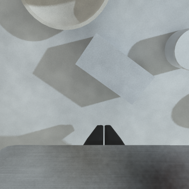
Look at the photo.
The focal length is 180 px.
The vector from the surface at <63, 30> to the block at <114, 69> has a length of 70 mm.
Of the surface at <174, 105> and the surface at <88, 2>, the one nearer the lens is the surface at <88, 2>.
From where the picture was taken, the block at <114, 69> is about 152 mm away.
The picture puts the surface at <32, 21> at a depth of 179 mm.
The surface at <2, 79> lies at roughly 197 mm from the camera.
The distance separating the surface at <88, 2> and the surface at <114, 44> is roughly 45 mm.
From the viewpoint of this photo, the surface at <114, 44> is 178 mm away.
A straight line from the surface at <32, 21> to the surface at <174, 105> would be 172 mm long.
